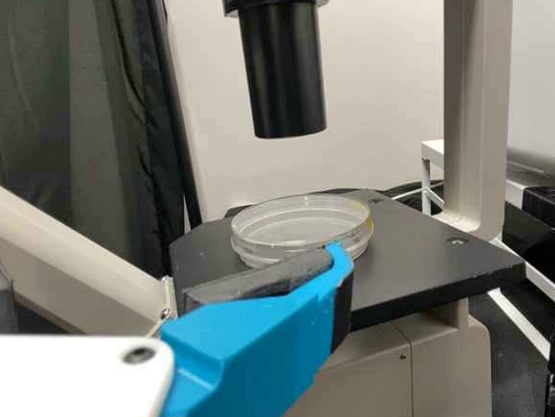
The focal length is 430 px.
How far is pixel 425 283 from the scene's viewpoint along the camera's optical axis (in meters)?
0.219

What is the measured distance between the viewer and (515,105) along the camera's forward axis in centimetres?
43.1

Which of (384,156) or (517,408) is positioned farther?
(384,156)

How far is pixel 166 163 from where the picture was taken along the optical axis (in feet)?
2.930

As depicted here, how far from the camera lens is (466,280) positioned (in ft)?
0.723

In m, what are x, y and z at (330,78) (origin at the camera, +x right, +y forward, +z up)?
(0.112, 0.901, 0.274)

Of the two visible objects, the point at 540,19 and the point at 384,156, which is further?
the point at 384,156

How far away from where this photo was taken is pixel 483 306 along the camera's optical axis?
19.77 inches

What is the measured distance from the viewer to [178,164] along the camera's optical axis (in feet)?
2.986

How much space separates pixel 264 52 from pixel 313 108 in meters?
0.040

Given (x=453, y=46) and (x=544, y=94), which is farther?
(x=544, y=94)

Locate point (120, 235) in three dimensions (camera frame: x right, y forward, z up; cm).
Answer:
(-29.5, 81.3, -5.0)

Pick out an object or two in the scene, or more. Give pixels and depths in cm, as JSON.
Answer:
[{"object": "black microscope objective tube", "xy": [281, 68], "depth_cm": 22.5}, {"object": "petri dish", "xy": [301, 224], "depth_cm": 27.3}]

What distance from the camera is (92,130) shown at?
0.753m

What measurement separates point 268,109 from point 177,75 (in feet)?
2.359

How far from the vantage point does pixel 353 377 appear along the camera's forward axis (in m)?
0.260

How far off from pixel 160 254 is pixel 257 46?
788mm

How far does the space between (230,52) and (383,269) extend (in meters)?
0.749
